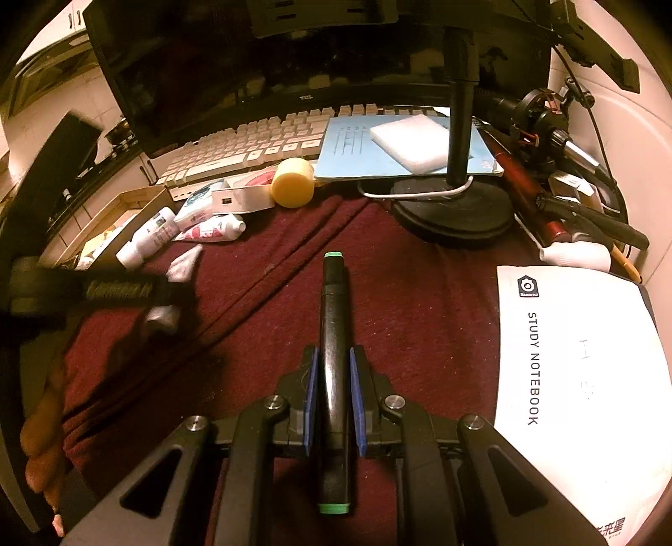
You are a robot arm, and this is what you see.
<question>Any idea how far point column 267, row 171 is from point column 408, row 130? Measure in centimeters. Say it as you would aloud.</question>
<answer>sixteen centimetres</answer>
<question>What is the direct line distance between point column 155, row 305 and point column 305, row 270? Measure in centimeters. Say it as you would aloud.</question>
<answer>ten centimetres</answer>
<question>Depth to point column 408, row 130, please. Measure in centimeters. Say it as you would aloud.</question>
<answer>twenty-one centimetres</answer>
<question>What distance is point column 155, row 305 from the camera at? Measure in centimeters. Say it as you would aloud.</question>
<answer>ten centimetres</answer>
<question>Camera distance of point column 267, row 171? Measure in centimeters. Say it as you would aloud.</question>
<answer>twenty-six centimetres</answer>
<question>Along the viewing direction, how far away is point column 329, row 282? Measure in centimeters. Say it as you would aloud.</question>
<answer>fifteen centimetres</answer>
